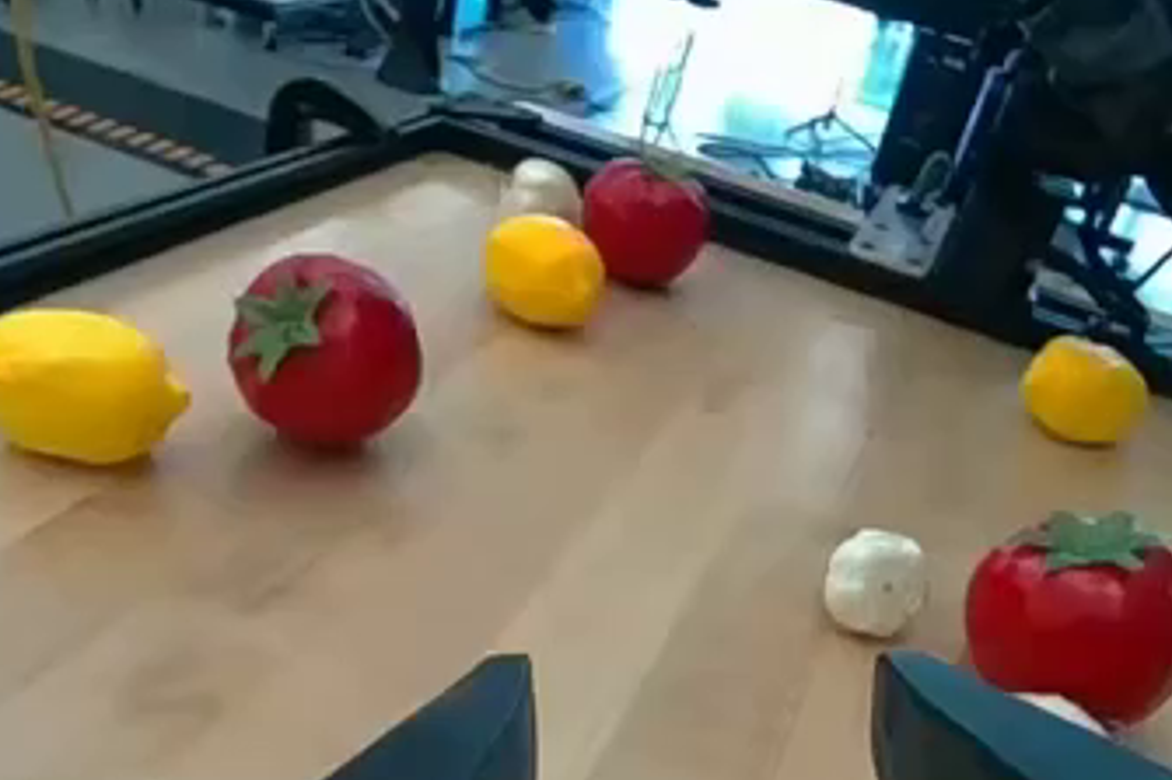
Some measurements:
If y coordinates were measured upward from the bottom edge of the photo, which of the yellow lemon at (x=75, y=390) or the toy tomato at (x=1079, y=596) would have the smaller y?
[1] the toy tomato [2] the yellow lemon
1
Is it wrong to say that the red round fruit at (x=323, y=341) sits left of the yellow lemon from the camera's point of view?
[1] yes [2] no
1
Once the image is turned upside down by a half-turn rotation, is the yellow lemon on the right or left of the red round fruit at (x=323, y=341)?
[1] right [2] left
1
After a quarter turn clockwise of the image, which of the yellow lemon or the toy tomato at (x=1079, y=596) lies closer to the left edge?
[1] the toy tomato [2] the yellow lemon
1
